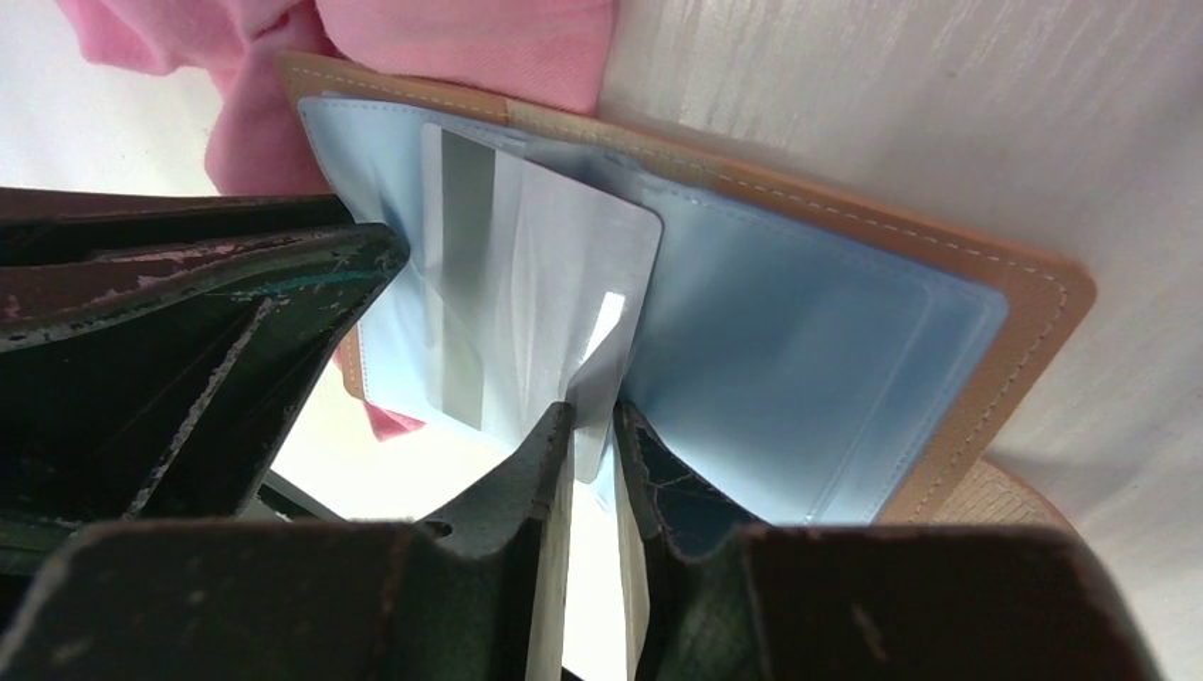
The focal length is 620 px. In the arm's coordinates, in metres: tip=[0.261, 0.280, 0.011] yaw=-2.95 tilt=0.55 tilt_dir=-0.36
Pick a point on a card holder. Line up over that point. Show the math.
Card holder: at (1046, 287)
Spot straight below the gripper: (595, 407)
Gap right in the image ≈ 0.077 m
Gap up in the image ≈ 0.053 m
Image right, in the arm's axes = (cos(yaw), sin(yaw)) = (cos(-2.95), sin(-2.95)) = (-0.982, -0.190)
Image up, in the arm's axes = (-sin(yaw), cos(yaw)) = (0.190, -0.982)
Move = gap right × image right + gap up × image up = 0.077 × (-0.982, -0.190) + 0.053 × (0.190, -0.982) = (-0.066, -0.067) m
New position = tip + move = (0.261, 0.280) + (-0.066, -0.067) = (0.195, 0.213) m
Distance to move = √((-0.066)² + (-0.067)²) = 0.094 m
Already lined up (within 0.02 m)? 0.094 ≥ 0.02, so no
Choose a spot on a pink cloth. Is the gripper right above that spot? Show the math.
Pink cloth: at (519, 48)
Spot straight below the gripper: (595, 407)
Gap right in the image ≈ -0.014 m
Gap up in the image ≈ 0.080 m
Image right, in the arm's axes = (cos(yaw), sin(yaw)) = (cos(-2.95), sin(-2.95)) = (-0.982, -0.190)
Image up, in the arm's axes = (-sin(yaw), cos(yaw)) = (0.190, -0.982)
Move = gap right × image right + gap up × image up = -0.014 × (-0.982, -0.190) + 0.080 × (0.190, -0.982) = (0.029, -0.076) m
New position = tip + move = (0.261, 0.280) + (0.029, -0.076) = (0.290, 0.204) m
Distance to move = √(0.029² + (-0.076)²) = 0.081 m
Lined up (within 0.02 m)? 0.081 ≥ 0.02, so no
